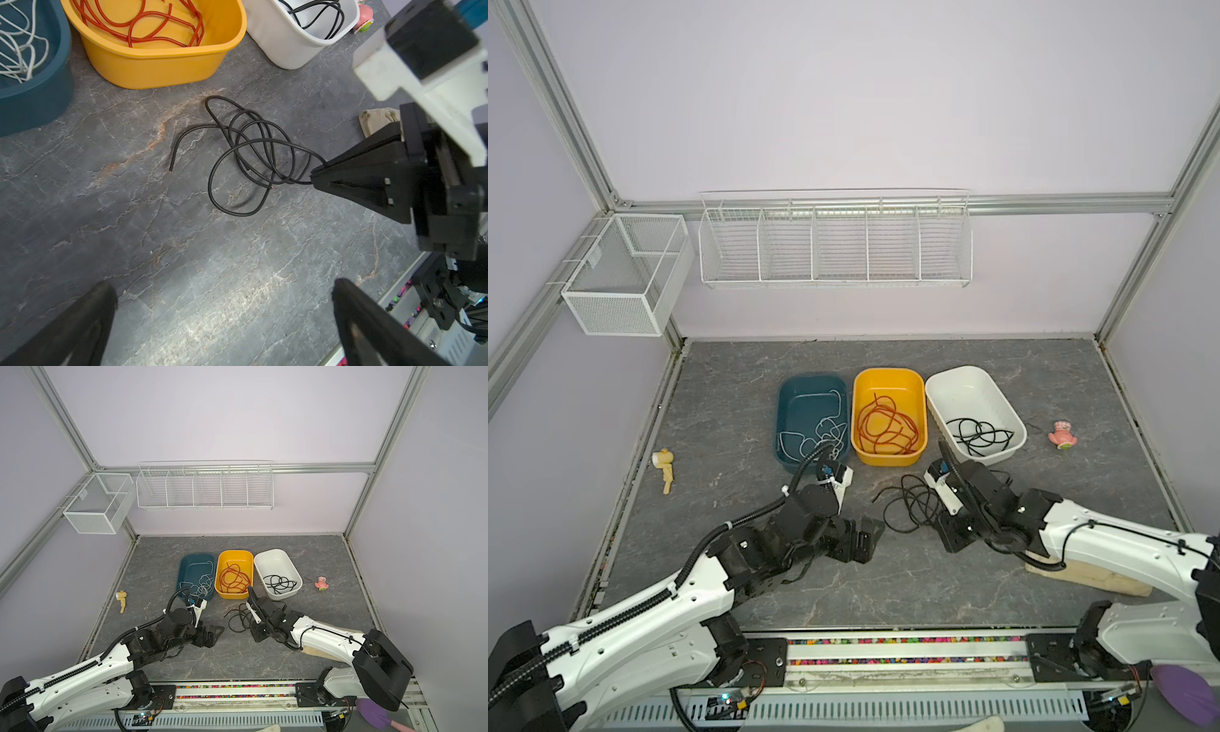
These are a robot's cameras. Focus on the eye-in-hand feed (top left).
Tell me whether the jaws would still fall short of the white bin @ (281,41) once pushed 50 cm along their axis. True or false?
false
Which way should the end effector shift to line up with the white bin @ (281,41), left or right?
right
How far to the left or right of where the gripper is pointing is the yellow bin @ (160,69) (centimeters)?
5.1 cm left
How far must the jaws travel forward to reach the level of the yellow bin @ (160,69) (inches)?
6.2 in
